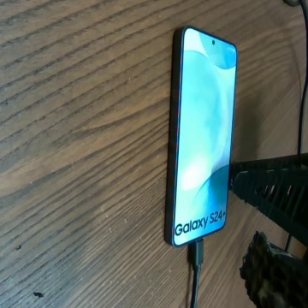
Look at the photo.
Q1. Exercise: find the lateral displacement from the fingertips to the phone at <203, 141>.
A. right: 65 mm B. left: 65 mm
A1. A.

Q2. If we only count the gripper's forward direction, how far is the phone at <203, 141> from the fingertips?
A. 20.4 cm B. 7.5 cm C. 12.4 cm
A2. C.

